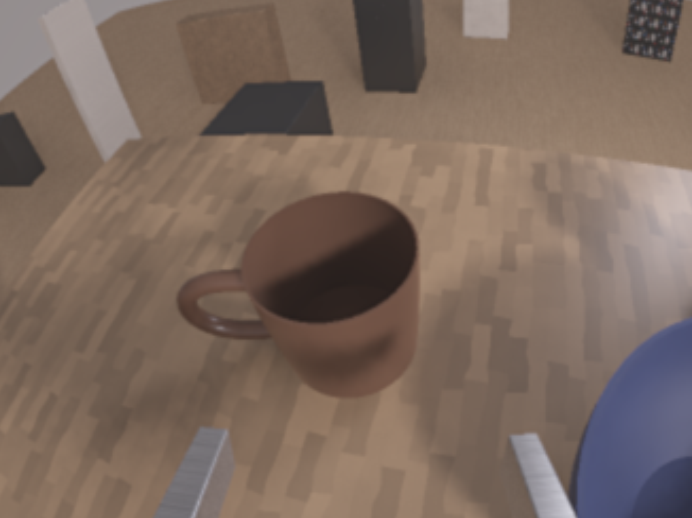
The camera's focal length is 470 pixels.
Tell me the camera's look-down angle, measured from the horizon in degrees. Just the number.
47
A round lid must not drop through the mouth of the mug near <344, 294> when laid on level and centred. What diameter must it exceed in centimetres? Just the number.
7
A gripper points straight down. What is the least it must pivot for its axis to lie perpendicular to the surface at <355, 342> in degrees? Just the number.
88
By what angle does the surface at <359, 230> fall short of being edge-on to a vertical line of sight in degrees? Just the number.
2
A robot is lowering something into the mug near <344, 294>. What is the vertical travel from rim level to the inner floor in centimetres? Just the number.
6
